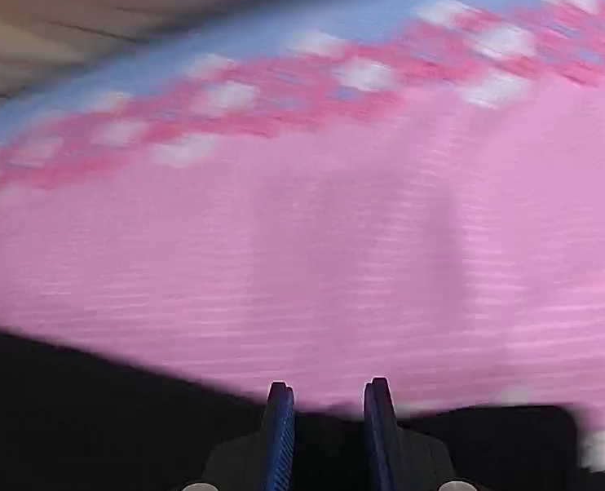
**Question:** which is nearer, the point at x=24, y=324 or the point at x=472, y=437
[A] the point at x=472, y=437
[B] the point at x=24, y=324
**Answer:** [A]

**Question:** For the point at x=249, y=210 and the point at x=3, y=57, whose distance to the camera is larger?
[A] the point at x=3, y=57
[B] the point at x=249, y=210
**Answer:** [A]

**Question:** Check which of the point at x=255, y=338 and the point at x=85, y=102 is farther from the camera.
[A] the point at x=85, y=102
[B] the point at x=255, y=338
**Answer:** [A]

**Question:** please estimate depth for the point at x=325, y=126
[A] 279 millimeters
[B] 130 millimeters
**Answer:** [A]

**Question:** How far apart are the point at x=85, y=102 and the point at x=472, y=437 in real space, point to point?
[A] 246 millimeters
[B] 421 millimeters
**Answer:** [B]

